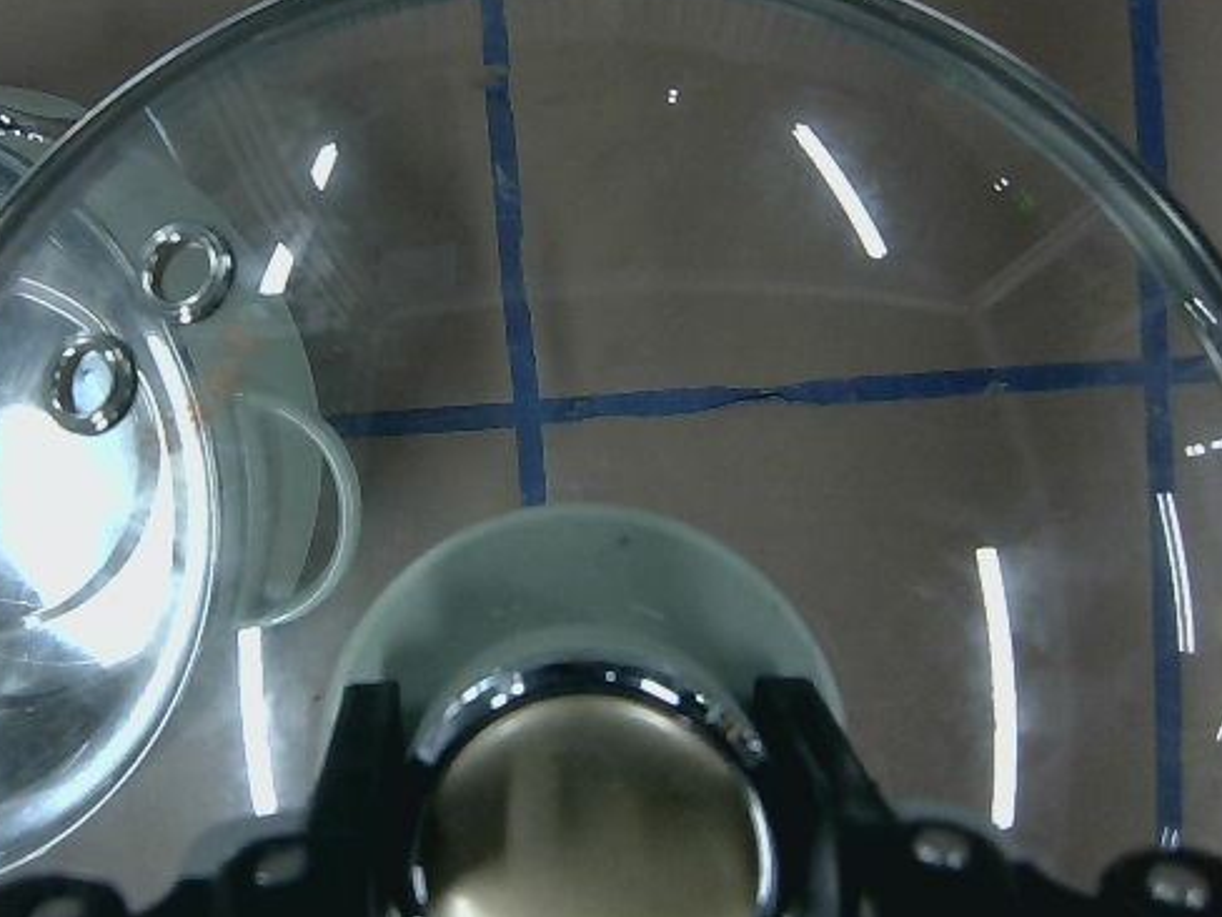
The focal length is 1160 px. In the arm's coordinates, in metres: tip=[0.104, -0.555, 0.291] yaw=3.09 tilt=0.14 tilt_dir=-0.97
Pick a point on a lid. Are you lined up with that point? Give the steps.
Lid: pixel (692, 251)
Going straight down, the gripper lands at: (574, 745)
Error right in the image ≈ 0.042 m
Error up in the image ≈ 0.083 m
Image right, in the arm's axes = (cos(yaw), sin(yaw)) = (cos(3.09), sin(3.09)) = (-0.999, 0.052)
Image up, in the arm's axes = (-sin(yaw), cos(yaw)) = (-0.052, -0.999)
Move = error right × image right + error up × image up = 0.042 × (-0.999, 0.052) + 0.083 × (-0.052, -0.999) = (-0.046, -0.081) m
Goal = tip + move = (0.104, -0.555) + (-0.046, -0.081) = (0.058, -0.636) m
Distance to move = √((-0.046)² + (-0.081)²) = 0.093 m
Lined up (within 0.02 m)? 0.093 ≥ 0.02, so no
